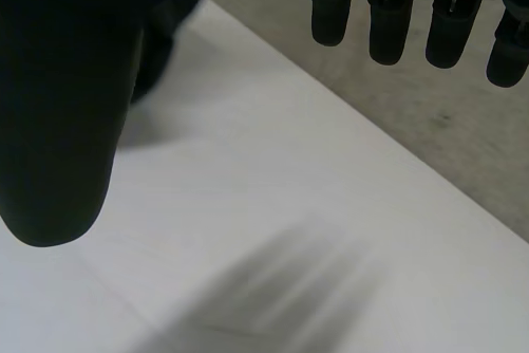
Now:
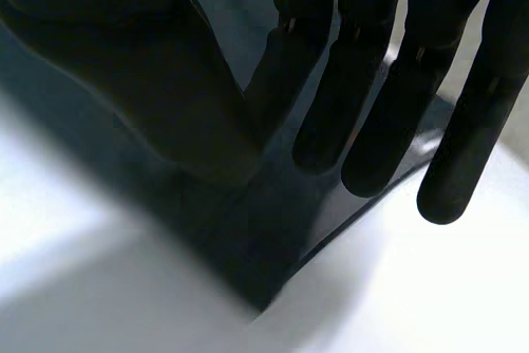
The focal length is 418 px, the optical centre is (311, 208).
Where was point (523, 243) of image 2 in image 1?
[473, 293]
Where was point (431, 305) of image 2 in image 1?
out of view
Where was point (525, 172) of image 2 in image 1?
[483, 220]
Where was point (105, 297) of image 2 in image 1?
out of view
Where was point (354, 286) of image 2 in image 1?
out of view
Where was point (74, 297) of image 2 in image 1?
out of view
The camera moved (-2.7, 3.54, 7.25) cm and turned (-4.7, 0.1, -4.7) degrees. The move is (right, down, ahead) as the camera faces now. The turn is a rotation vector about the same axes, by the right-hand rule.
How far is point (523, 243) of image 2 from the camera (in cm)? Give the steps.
Match in image 1: (473, 293)
Lens distortion: small
With the camera's turn undone = (473, 293) rotated by (4.7, -0.1, 4.7) degrees = (464, 270)
Parallax in x = 464 - 523 = -59 px
Pixels from centre = 464 - 311 = 153 px
Depth = (focal length × move right - pixels from centre × move ahead) / parallax = (418 × (-2.7) - 153 × 7.25) / (-59) = (-1128.6 - 1109.25) / (-59) = -2237.85 / (-59) = 37.9 cm
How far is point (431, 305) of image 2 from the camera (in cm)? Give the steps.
Match in image 1: out of view, so can't triangulate
Depth ≈ 23.4 cm
